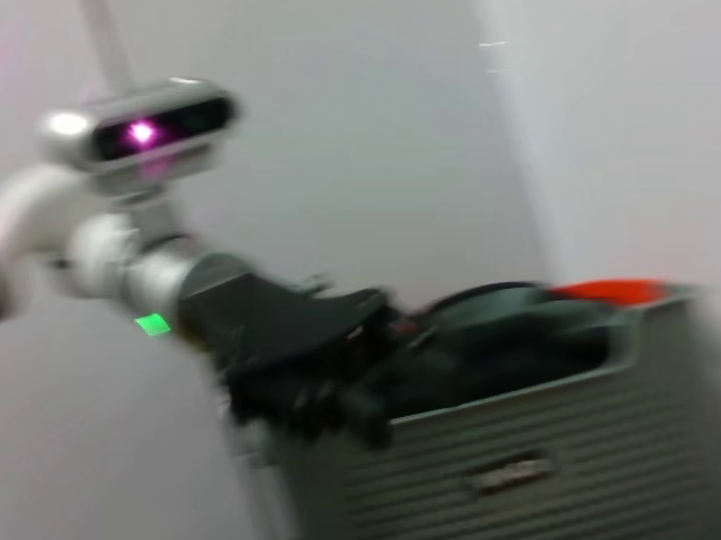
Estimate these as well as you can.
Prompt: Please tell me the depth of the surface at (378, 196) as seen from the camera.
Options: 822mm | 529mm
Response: 822mm

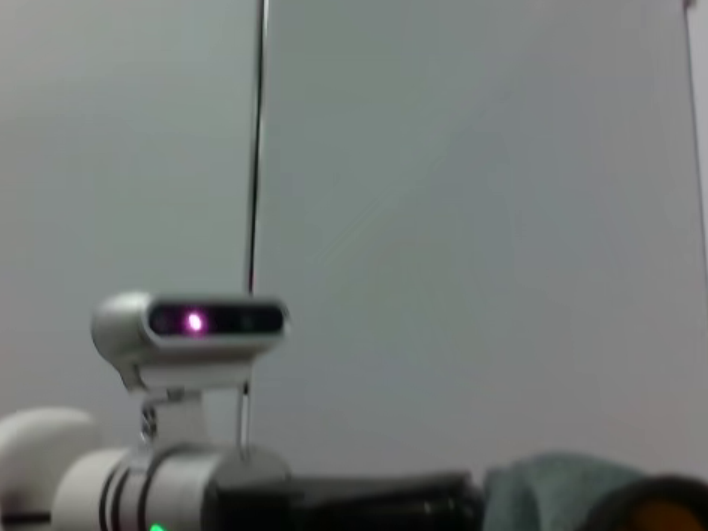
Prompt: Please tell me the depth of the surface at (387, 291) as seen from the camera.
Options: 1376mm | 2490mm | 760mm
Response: 760mm

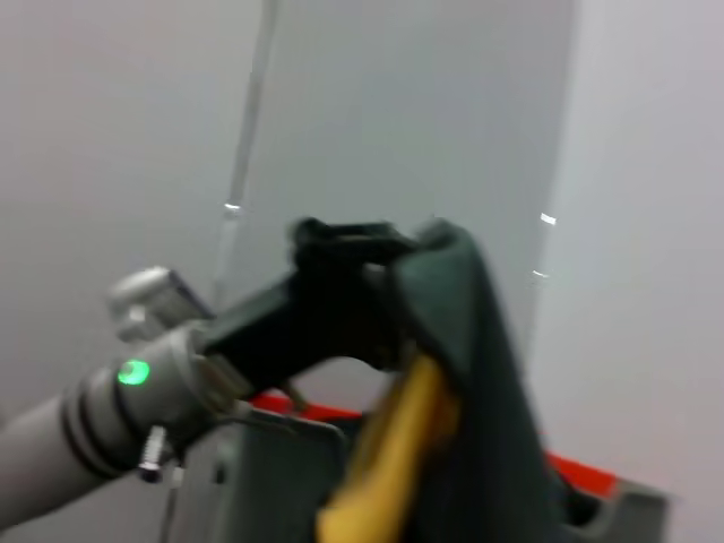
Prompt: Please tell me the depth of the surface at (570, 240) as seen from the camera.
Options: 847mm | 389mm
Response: 847mm

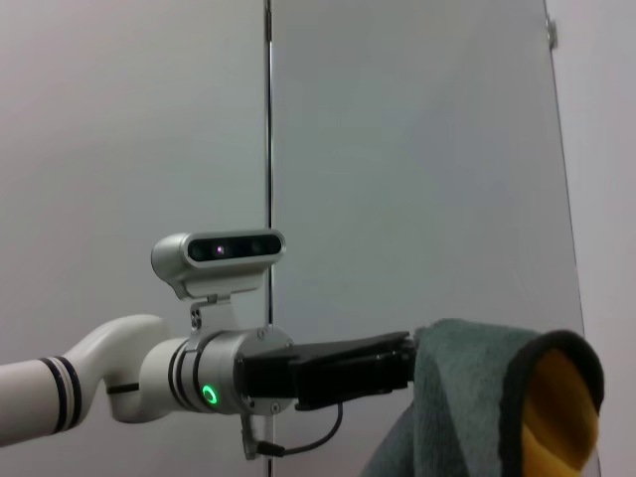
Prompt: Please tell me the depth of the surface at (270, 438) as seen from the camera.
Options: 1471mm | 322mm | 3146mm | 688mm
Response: 688mm

